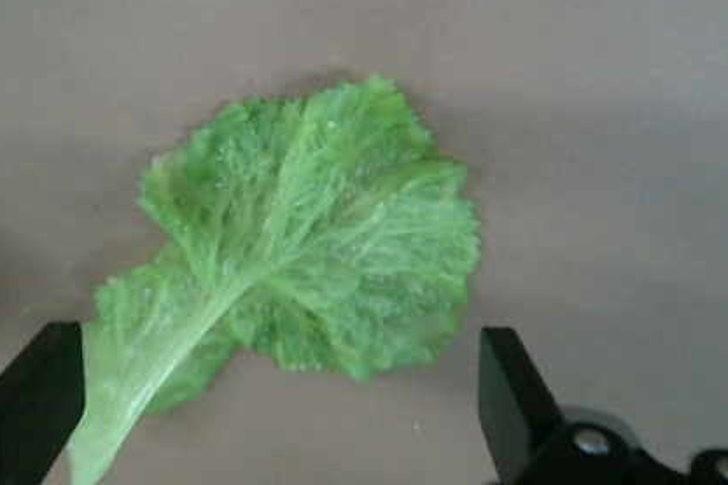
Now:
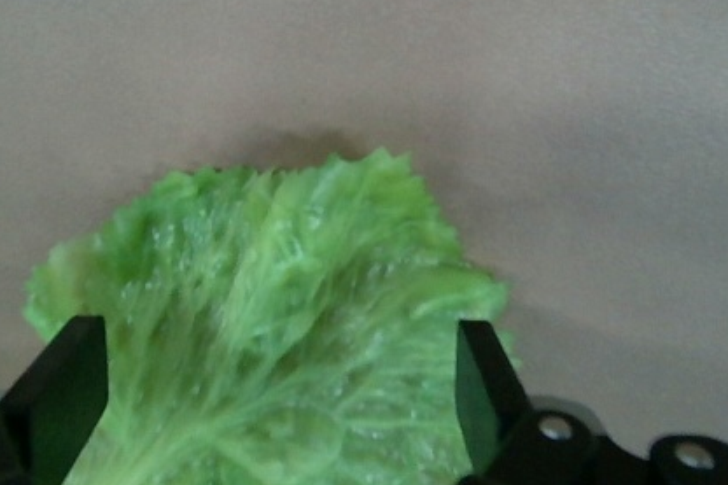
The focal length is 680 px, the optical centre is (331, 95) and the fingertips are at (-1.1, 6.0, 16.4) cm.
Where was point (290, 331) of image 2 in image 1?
[319, 202]
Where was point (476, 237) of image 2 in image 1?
[445, 138]
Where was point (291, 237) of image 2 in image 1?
[317, 135]
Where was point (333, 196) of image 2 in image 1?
[344, 108]
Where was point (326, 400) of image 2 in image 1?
[346, 253]
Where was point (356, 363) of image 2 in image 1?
[365, 226]
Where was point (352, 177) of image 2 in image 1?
[356, 95]
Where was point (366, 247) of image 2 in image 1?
[368, 149]
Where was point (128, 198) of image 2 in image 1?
[201, 124]
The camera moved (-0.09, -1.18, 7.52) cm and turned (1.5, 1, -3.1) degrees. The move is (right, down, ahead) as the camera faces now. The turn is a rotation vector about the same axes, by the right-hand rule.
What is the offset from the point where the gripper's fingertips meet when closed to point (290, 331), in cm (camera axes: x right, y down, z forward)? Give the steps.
Match in image 1: (319, 202)
Lens distortion: small
With the camera's turn undone = (319, 202) rotated by (-1.5, -1, 3.1) degrees = (301, 219)
Disparity in y = 219 - 331 = -112 px
Pixels from centre = 219 - 95 = 124 px
Depth = (focal length * move down - pixels from centre * move ahead) / disparity = (680 * (-1.18) - 124 * 7.52) / (-112) = (-802.4 - 932.48) / (-112) = -1734.88 / (-112) = 15.5 cm
Right of the camera = (x - centre x) * depth / focal length = (290 - 331) * 15.5 / 680 = -0.9 cm
Down from the camera = (y - centre y) * depth / focal length = (331 - 95) * 15.5 / 680 = 5.4 cm
Offset = (right, down, depth) - fingertips = (-0.9, 5.4, 15.5) - (-1.1, 6.0, 16.4) = (0.2, -0.6, -0.9) cm
Would the fingertips close on that exact spot? yes
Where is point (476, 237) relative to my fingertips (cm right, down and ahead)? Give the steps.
Match in image 1: (445, 138)
Lens distortion: small
With the camera's turn undone = (445, 138) rotated by (-1.5, -1, 3.1) degrees = (430, 162)
Disparity in y = 162 - 237 = -75 px
Pixels from centre = 162 - 95 = 67 px
Depth = (focal length * move down - pixels from centre * move ahead) / disparity = (680 * (-1.18) - 67 * 7.52) / (-75) = (-802.4 - 503.84) / (-75) = -1306.24 / (-75) = 17.4 cm
Right of the camera = (x - centre x) * depth / focal length = (476 - 331) * 17.4 / 680 = 3.7 cm
Down from the camera = (y - centre y) * depth / focal length = (237 - 95) * 17.4 / 680 = 3.6 cm
Offset = (right, down, depth) - fingertips = (3.7, 3.6, 17.4) - (-1.1, 6.0, 16.4) = (4.8, -2.4, 1.0) cm
Would the fingertips close on that exact spot? no
